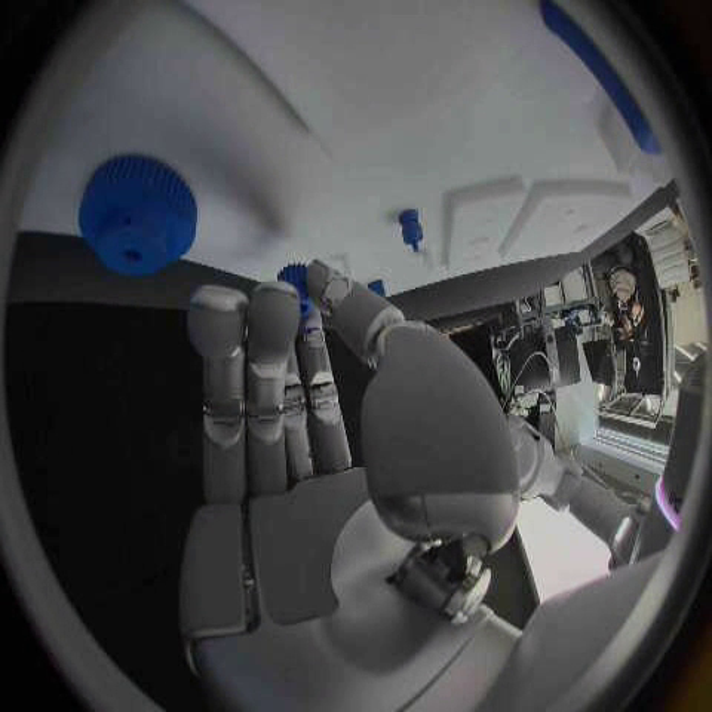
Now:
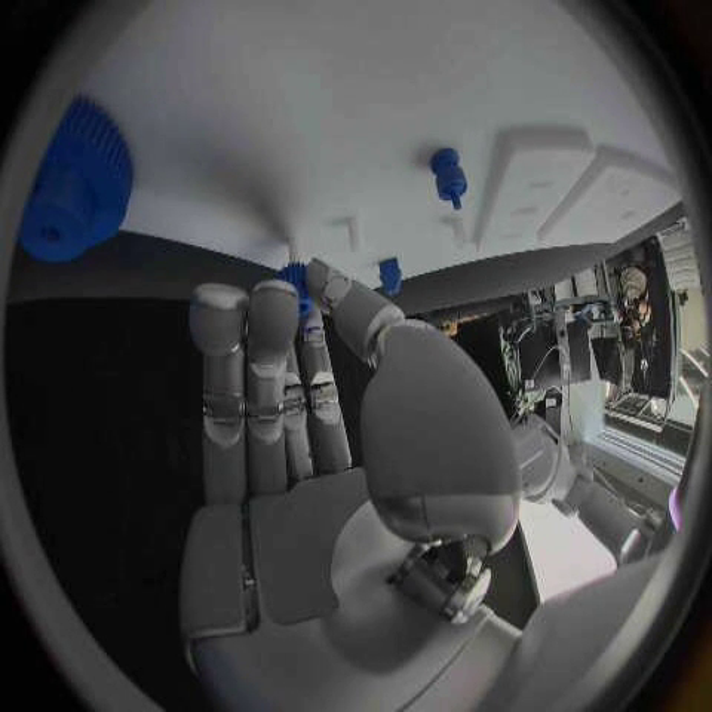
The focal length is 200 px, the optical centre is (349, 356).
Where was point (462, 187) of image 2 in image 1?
[419, 236]
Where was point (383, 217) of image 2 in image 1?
[367, 253]
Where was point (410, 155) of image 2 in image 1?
[382, 214]
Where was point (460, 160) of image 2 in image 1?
[419, 216]
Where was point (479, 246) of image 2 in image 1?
[448, 268]
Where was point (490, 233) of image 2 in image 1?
[454, 258]
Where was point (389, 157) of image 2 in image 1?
[369, 218]
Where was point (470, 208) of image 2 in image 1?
[435, 242]
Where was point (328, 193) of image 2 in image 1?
[327, 240]
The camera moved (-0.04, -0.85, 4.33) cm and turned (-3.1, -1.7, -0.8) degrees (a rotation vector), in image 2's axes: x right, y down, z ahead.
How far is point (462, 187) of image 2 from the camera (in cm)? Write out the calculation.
Match in image 1: (419, 236)
Lens distortion: too large to triangulate
Depth: about 6.7 cm
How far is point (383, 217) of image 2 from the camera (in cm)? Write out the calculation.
Match in image 1: (367, 253)
Lens distortion: too large to triangulate
Depth: about 11.2 cm
